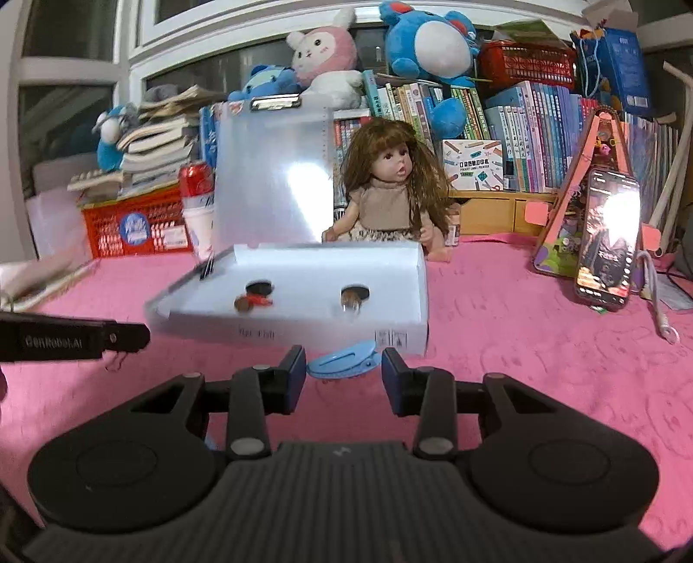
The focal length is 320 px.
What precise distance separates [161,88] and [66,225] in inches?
16.88

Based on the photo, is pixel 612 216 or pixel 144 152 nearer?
pixel 612 216

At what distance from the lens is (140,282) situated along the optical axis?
48.5cm

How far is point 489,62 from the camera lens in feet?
1.755

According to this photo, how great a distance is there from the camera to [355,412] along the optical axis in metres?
0.216

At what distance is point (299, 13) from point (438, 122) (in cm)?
49.0

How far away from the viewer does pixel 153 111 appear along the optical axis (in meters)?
0.560

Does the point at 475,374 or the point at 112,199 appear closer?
the point at 475,374

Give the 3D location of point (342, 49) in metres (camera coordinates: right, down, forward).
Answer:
(0.001, -0.482, 0.568)

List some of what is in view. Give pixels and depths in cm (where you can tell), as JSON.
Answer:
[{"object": "light-blue plastic clip", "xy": [344, 365]}, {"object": "phone", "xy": [607, 242], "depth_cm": 29.1}, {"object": "white box", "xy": [302, 333], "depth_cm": 27.7}]

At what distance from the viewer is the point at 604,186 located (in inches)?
11.54

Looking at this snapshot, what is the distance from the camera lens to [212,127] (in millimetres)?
562

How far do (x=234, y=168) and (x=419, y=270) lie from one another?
38.9cm

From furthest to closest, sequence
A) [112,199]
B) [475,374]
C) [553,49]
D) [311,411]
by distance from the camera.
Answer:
[112,199] → [553,49] → [475,374] → [311,411]

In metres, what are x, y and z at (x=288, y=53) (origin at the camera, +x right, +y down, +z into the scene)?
(-0.142, -0.583, 0.693)

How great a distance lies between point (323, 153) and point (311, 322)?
1.268 ft

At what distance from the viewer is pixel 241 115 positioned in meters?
0.554

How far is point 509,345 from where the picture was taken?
26.8cm
